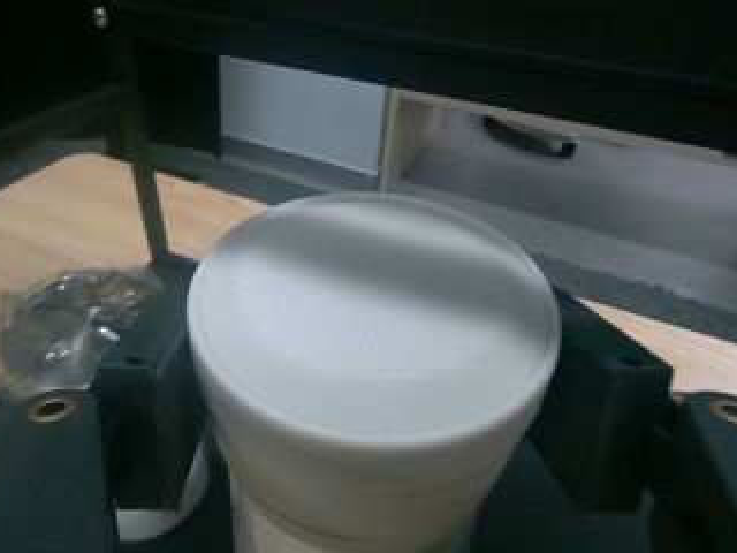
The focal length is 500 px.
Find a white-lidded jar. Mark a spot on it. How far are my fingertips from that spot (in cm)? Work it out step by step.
Where the fingertips would meet: pixel (352, 306), depth ≈ 11.2 cm
White-lidded jar: pixel (376, 321), depth ≈ 7.6 cm
Ahead = object depth - fingertip depth = 7.6 - 11.2 = -3.6 cm
Right of the fingertips ≈ 0.1 cm
Down from the fingertips ≈ 0.0 cm
Straight-line distance = √(ahead² + right² + down²) = √((-3.6)² + 0.1² + 0.0²) = 3.6 cm
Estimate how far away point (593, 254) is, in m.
1.548
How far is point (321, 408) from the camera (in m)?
0.063
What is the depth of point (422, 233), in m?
0.093
